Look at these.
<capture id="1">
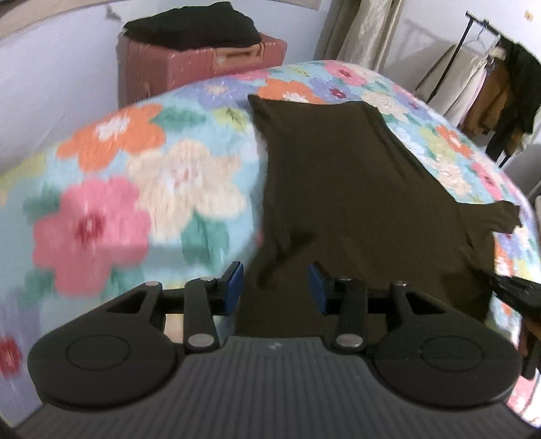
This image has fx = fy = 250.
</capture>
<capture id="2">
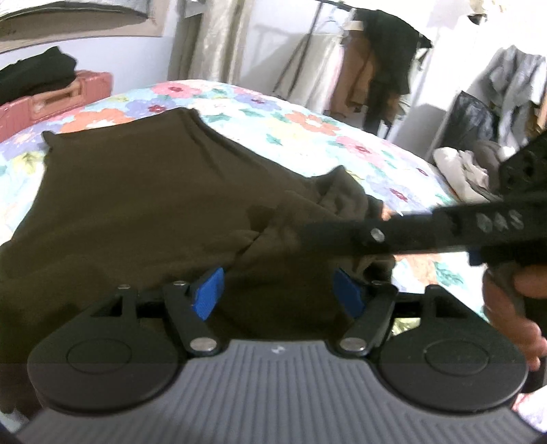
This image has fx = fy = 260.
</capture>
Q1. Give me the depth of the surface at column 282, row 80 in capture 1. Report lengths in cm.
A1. approx. 54.6 cm

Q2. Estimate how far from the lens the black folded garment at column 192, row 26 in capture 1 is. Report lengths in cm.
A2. approx. 43.1 cm

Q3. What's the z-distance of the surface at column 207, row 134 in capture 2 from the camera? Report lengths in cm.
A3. approx. 43.7 cm

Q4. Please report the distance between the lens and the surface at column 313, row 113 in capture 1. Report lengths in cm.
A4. approx. 46.4 cm

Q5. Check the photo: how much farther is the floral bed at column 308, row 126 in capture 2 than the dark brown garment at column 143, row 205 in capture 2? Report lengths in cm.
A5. approx. 44.4 cm

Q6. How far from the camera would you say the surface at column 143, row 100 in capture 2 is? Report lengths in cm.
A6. approx. 53.1 cm

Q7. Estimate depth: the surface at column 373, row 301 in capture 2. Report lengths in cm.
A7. approx. 8.3 cm

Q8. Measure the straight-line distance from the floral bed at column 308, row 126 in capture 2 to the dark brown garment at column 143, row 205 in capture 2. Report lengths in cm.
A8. approx. 55.5 cm

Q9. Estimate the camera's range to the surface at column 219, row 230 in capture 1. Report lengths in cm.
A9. approx. 27.5 cm

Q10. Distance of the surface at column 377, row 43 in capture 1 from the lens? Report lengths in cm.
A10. approx. 100.1 cm

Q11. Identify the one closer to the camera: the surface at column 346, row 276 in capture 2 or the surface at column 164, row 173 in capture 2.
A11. the surface at column 346, row 276 in capture 2

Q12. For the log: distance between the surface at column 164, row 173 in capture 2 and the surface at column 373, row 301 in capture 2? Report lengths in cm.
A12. approx. 30.0 cm

